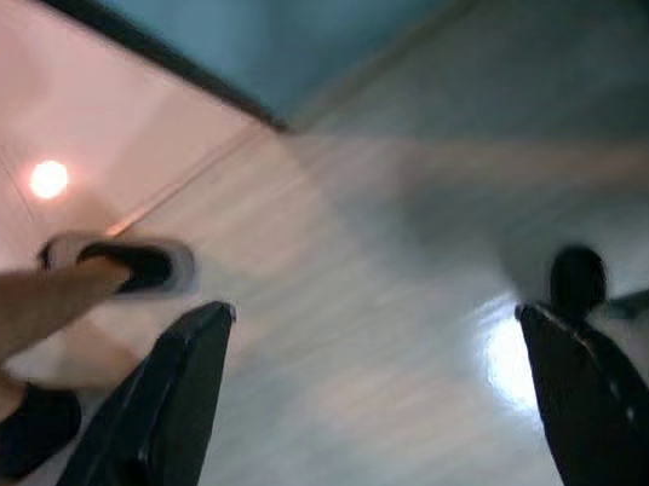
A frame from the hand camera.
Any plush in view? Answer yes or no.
No
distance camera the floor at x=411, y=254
0.685 meters
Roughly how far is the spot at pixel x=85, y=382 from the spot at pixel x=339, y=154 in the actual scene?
0.560 meters
